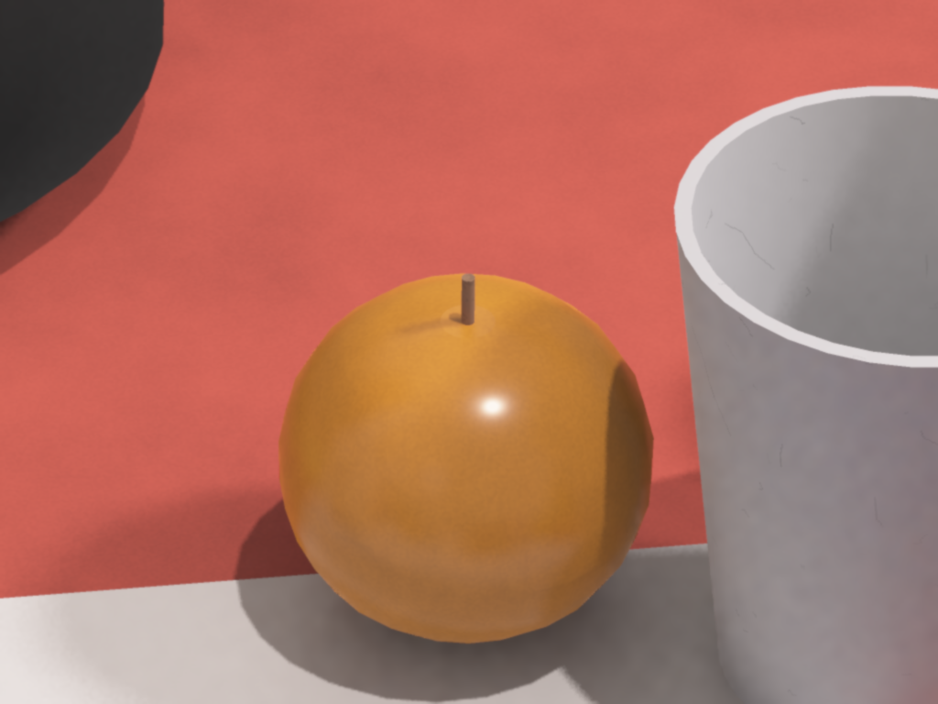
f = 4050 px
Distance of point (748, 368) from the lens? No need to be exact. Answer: 70 cm.
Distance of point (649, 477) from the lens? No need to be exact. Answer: 76 cm.
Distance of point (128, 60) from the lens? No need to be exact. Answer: 91 cm.
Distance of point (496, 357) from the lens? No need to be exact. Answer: 74 cm.
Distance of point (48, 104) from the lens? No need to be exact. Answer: 90 cm.
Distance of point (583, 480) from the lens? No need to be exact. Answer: 74 cm.
